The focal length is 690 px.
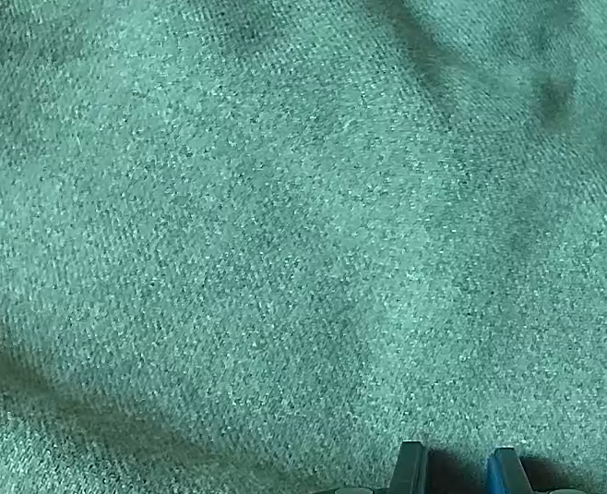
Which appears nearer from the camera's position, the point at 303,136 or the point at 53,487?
the point at 53,487

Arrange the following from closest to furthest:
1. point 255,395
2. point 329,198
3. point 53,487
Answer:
1. point 53,487
2. point 255,395
3. point 329,198

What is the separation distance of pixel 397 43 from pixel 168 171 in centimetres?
8.3

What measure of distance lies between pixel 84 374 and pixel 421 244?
0.305ft

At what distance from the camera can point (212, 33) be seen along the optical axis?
0.686 ft

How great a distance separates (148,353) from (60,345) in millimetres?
23

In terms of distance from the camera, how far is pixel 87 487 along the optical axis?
0.137 m

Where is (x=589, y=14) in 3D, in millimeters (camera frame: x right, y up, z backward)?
(103, 90, -234)

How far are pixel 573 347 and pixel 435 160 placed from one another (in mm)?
67

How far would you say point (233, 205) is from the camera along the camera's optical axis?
0.188 metres

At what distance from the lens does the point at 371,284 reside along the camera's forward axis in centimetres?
17.5

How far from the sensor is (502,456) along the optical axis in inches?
5.06

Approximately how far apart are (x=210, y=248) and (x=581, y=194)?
10.7cm

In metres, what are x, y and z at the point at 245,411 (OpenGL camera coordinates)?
(-0.014, -0.037, -0.155)

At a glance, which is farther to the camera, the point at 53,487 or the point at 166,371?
the point at 166,371

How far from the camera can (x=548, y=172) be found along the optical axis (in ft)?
0.637

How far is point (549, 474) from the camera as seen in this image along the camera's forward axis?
0.143 meters

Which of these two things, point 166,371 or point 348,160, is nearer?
point 166,371

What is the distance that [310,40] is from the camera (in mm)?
214

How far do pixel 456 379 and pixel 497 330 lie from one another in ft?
0.061

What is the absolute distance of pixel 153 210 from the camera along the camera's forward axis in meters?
0.187

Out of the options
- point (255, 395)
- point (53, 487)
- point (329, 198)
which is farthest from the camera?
point (329, 198)

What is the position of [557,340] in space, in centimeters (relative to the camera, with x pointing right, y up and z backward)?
(6.4, -2.4, -16.6)
